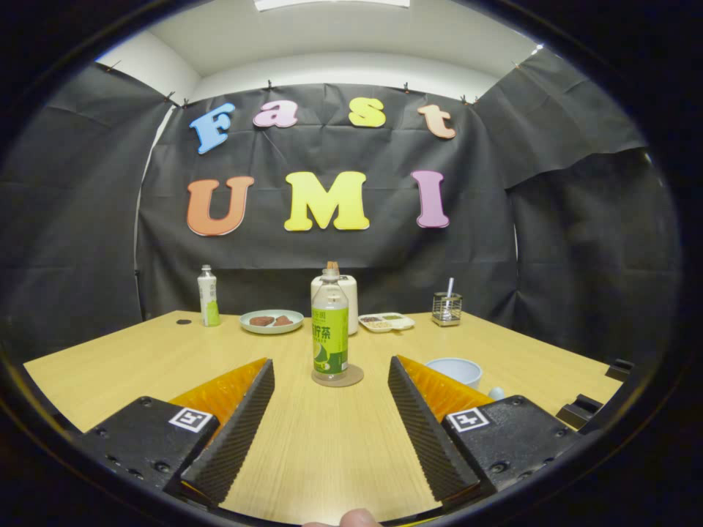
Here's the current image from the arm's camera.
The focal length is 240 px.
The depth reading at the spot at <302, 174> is 897 millimeters.
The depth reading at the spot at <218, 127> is 842 millimeters.
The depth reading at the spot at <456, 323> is 652 millimeters.
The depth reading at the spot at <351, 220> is 912 millimeters.
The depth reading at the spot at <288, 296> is 864 millimeters.
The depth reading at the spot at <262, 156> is 875 millimeters.
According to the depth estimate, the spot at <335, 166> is 915 millimeters from the camera.
